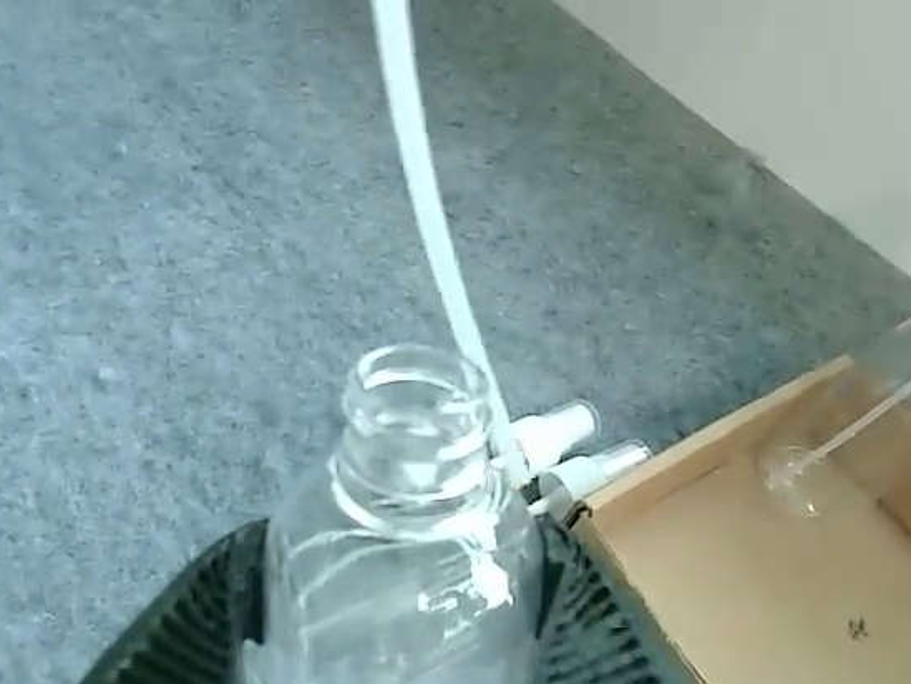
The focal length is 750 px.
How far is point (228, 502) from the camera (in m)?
0.261
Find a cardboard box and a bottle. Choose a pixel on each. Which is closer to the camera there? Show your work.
Cardboard box: at (795, 621), depth ≈ 27.5 cm
Bottle: at (405, 548), depth ≈ 11.4 cm
Compare the depths: 11.4 < 27.5
Closer: bottle
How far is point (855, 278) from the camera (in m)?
0.400
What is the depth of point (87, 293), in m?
0.301
